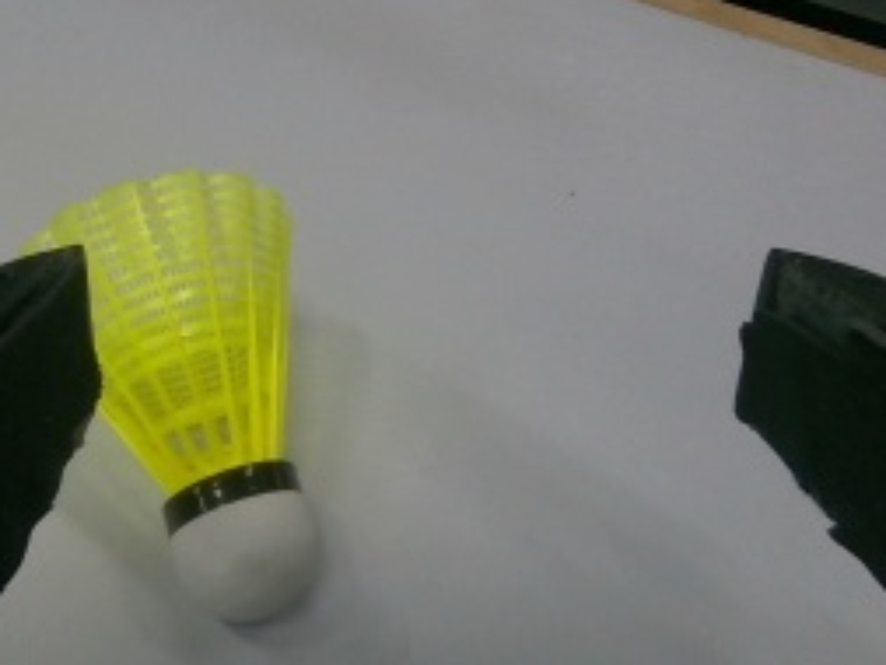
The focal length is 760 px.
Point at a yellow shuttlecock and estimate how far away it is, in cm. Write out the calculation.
Pixel: (183, 236)
Opposite edges: (134, 184), (314, 568)
Size in the image = √((314 - 134)² + (568 - 184)²) = 424 px
Actual size ≈ 8.0 cm
Depth = focal length · actual size / size in the image = 760 · 8.0 / 424 = 14.3 cm
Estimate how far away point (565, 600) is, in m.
0.155
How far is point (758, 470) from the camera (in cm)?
18.3
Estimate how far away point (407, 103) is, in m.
0.302
